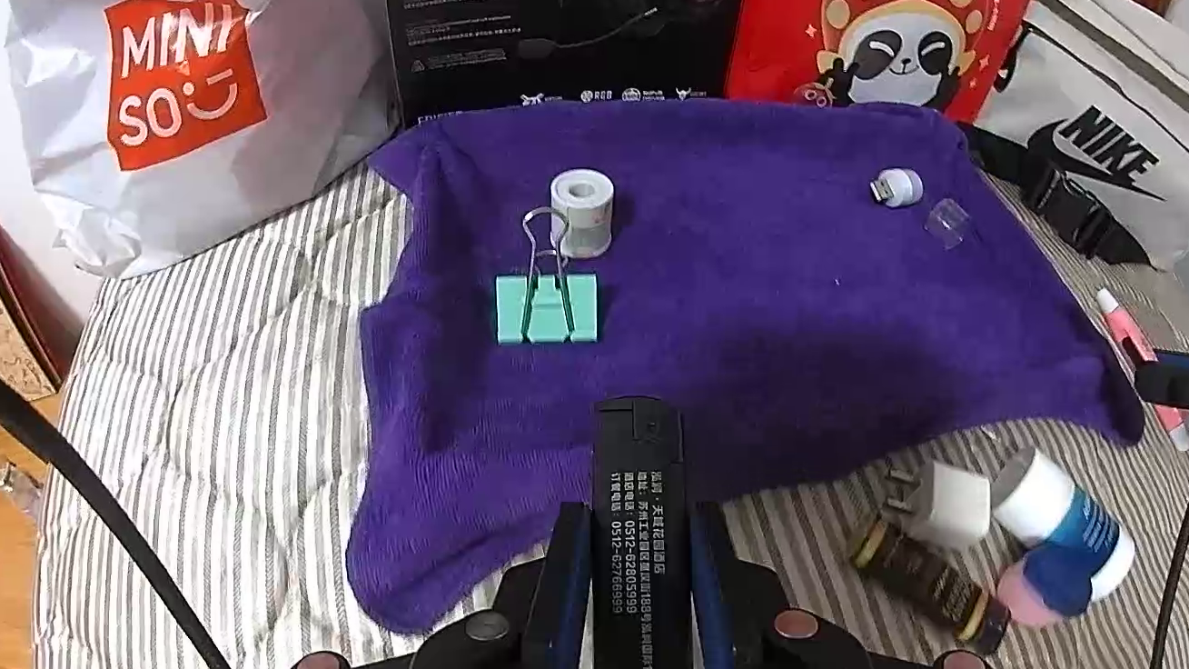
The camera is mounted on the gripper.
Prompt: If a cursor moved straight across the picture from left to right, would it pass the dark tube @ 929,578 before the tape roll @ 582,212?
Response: no

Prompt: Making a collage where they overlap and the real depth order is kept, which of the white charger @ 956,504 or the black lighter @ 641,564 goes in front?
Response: the black lighter

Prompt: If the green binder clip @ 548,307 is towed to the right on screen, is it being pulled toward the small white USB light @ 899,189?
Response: yes

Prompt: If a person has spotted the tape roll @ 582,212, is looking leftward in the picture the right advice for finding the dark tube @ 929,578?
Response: no

